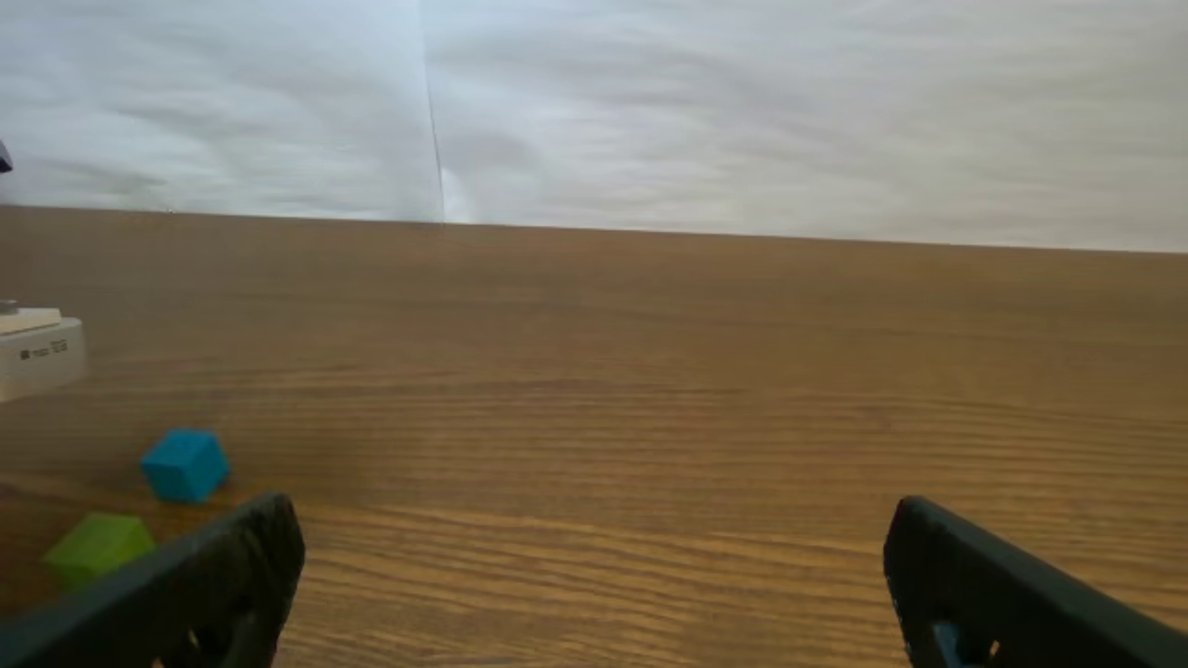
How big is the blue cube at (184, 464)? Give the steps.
True size ≈ 3.8 cm
Endpoints: (163, 441), (211, 493)
Size in the image = √((211 − 163)² + (493 − 441)²) = 71 px
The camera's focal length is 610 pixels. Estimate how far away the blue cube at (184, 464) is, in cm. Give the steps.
Depth = focal length × true size ÷ size in the image = 610 × 3.8 ÷ 71 = 32.6 cm
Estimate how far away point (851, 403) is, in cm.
39.7
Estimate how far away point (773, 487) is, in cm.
33.6
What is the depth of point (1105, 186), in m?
0.561
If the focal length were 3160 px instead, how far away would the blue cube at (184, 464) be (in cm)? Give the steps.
Depth = focal length × true size ÷ size in the image = 3160 × 3.8 ÷ 71 = 169.1 cm
